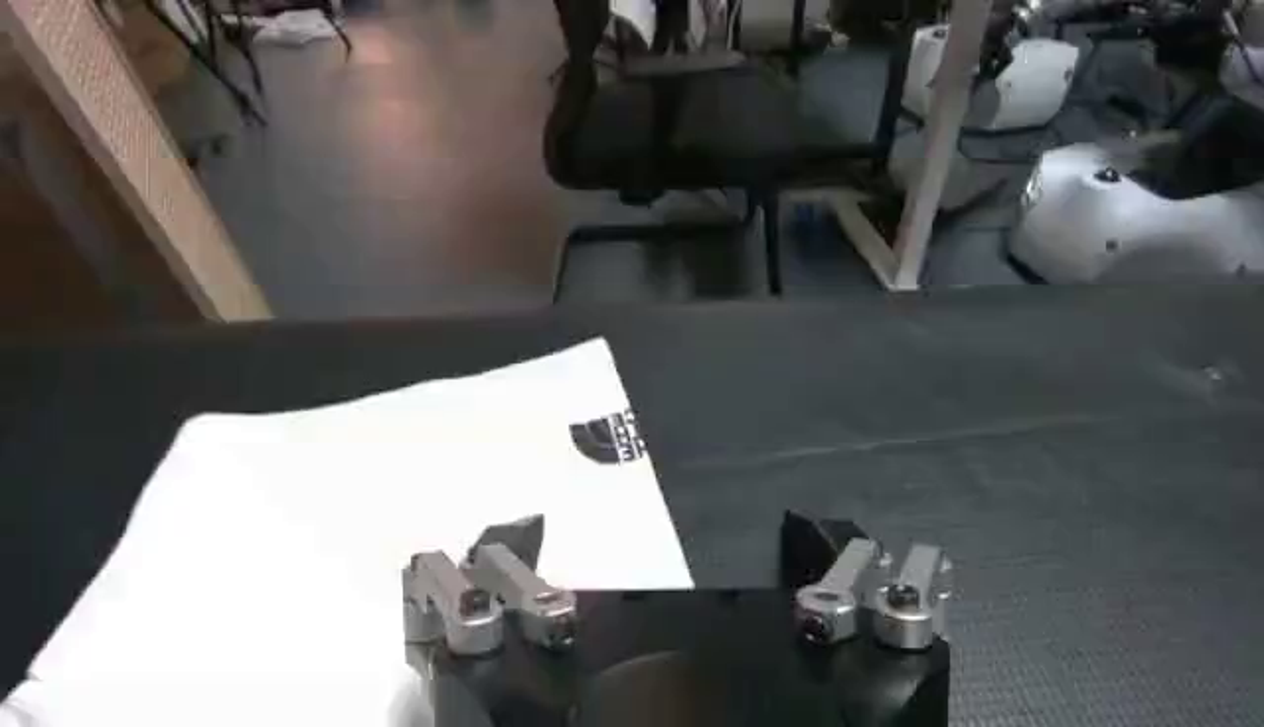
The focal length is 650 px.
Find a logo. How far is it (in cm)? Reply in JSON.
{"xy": [607, 439], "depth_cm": 25.7}
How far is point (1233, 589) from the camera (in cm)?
19.6
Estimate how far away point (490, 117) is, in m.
2.799
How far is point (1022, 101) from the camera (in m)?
2.229
